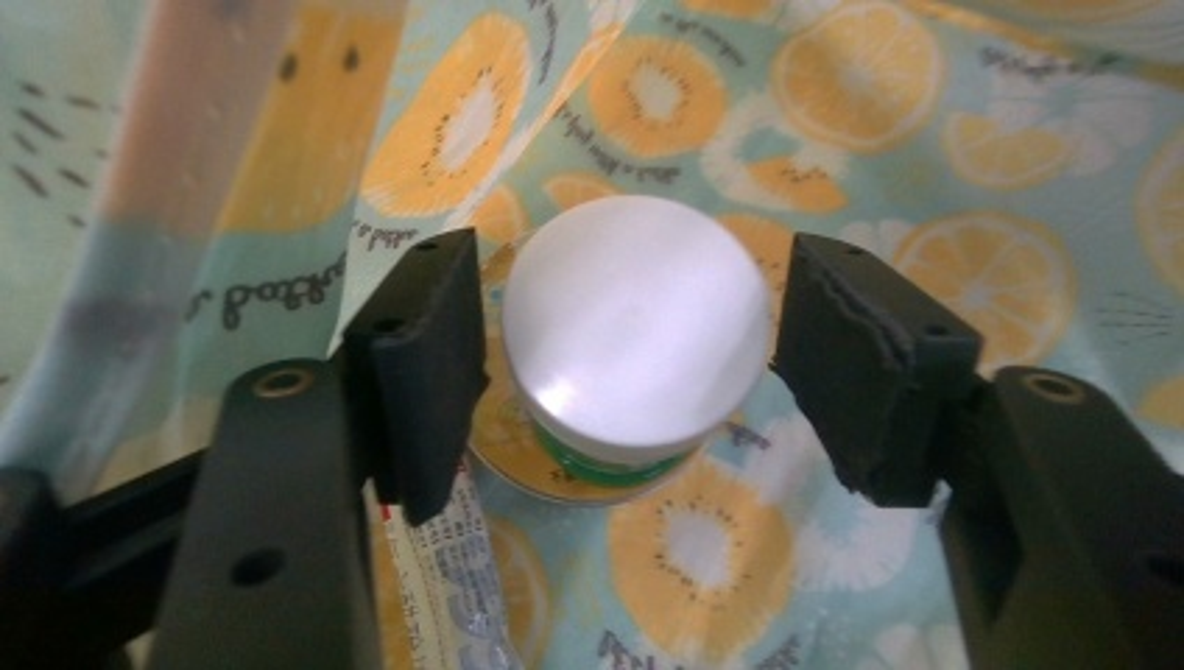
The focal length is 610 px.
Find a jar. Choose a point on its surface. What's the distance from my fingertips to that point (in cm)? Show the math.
Where the fingertips would meet: at (618, 309), depth ≈ 10.8 cm
Jar: at (626, 336), depth ≈ 8.1 cm
Forward = object depth - fingertip depth = 8.1 - 10.8 = -2.7 cm
Right of the fingertips ≈ 0.0 cm
Down from the fingertips ≈ 0.5 cm
Straight-line distance = √(forward² + right² + down²) = √((-2.7)² + 0.0² + 0.5²) = 2.7 cm
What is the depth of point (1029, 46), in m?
0.154
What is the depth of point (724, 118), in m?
0.197
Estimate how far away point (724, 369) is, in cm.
8.0
